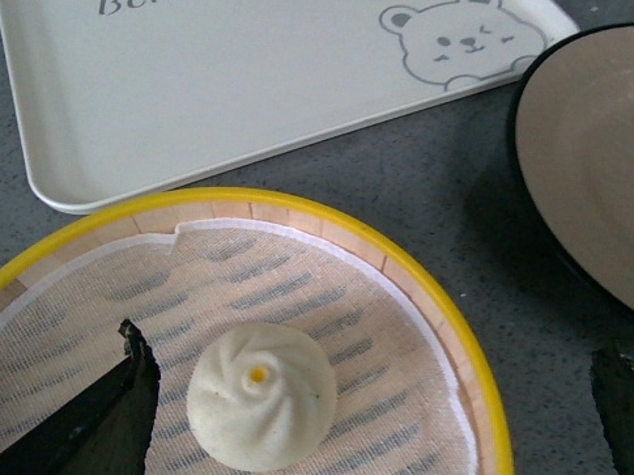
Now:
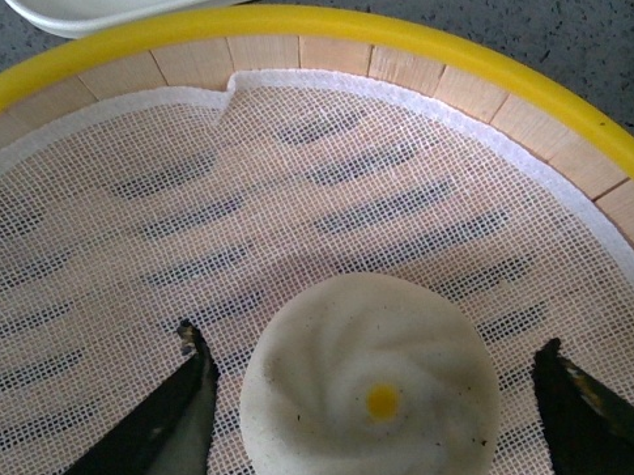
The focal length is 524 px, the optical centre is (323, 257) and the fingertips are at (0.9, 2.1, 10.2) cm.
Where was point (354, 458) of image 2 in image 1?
[246, 408]
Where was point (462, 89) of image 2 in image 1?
[300, 220]
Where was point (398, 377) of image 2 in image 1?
[265, 362]
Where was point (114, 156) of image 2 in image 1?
[109, 276]
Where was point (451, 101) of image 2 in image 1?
[298, 227]
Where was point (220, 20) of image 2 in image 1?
[170, 198]
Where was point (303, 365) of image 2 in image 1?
[218, 365]
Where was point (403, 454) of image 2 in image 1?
[271, 402]
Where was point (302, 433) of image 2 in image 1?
[218, 401]
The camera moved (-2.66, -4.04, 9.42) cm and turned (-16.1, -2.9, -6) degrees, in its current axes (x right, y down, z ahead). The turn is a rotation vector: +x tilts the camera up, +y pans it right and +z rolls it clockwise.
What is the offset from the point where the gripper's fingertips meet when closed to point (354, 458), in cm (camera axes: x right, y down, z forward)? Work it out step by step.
Match in image 1: (246, 408)
Lens distortion: small
Corrected for the turn = (246, 408) rotated by (16.1, 2.9, 6) degrees = (268, 250)
Shift in y = 250 − 458 = -208 px
Pixels from centre = 250 − 257 = -7 px
Depth = (focal length × move down − pixels from centre × move ahead) / shift = (524 × (-4.04) − (-7) × 9.42) / (-208) = (-2116.96 − (-65.94)) / (-208) = -2051.02 / (-208) = 9.9 cm
Right of the camera = (x − centre x) × depth / focal length = (354 − 323) × 9.9 / 524 = 0.6 cm
Down from the camera = (y − centre y) × depth / focal length = (458 − 257) × 9.9 / 524 = 3.8 cm
Offset = (right, down, depth) − fingertips = (0.6, 3.8, 9.9) − (0.9, 2.1, 10.2) = (-0.3, 1.7, -0.3) cm
Between the fingers? maybe
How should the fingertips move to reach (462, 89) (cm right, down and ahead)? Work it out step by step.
Match in image 1: (300, 220)
Lens distortion: small
Corrected for the turn = (300, 220) rotated by (16.1, 2.9, 6) degrees = (338, 64)
Shift in x = 338 − 462 = -124 px
Pixels from centre = 338 − 323 = 15 px
Depth = (focal length × move right − pixels from centre × move ahead) / shift = (524 × (-2.66) − 15 × 9.42) / (-124) = (-1393.84 − 141.3) / (-124) = -1535.14 / (-124) = 12.4 cm
Right of the camera = (x − centre x) × depth / focal length = (462 − 323) × 12.4 / 524 = 3.3 cm
Down from the camera = (y − centre y) × depth / focal length = (89 − 257) × 12.4 / 524 = -4.0 cm
Offset = (right, down, depth) − fingertips = (3.3, -4.0, 12.4) − (0.9, 2.1, 10.2) = (2.4, -6.1, 2.2) cm
Between the fingers? no
